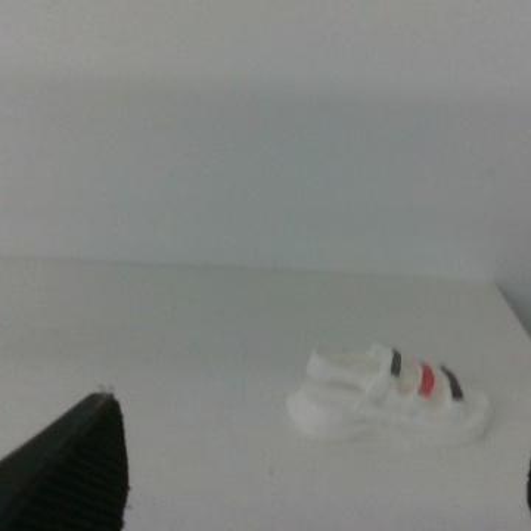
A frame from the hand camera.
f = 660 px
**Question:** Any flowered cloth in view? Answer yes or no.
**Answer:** no

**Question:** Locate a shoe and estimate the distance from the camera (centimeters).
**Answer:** (391, 397), 40.3 cm

